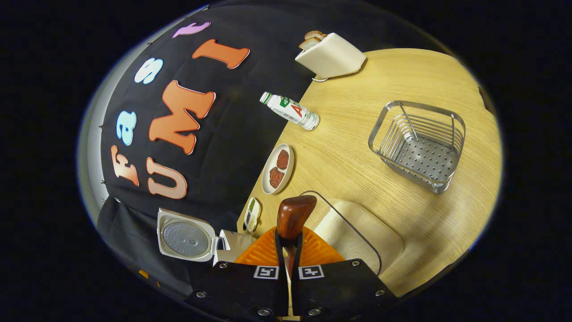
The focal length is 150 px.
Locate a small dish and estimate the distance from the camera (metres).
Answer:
(252, 214), 0.612 metres

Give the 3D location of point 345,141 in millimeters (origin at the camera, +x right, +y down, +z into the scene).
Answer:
(141, -59, 319)

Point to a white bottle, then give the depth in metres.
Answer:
(291, 110), 0.390 metres

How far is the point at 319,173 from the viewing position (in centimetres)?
36.3

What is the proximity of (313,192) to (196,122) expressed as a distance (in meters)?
0.651

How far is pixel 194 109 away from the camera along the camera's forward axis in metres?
0.556

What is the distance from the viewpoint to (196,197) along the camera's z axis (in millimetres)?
776

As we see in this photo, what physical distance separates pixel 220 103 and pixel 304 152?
500 mm

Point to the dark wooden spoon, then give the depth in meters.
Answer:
(293, 214), 0.104 meters

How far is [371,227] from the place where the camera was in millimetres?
181

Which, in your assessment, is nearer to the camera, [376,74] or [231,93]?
[376,74]

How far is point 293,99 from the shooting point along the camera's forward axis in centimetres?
70.9

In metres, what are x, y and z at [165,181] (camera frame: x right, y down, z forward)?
(-0.751, 0.126, 0.641)

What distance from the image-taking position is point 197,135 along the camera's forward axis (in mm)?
620

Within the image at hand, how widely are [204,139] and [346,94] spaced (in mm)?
672

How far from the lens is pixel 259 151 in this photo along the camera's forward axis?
783mm

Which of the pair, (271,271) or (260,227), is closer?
(271,271)

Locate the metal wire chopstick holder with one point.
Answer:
(420, 148)

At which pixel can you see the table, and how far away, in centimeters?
[357, 134], 29.0 centimeters

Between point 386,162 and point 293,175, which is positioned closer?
point 386,162

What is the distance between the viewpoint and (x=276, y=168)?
22.50 inches

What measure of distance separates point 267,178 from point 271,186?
6.0cm
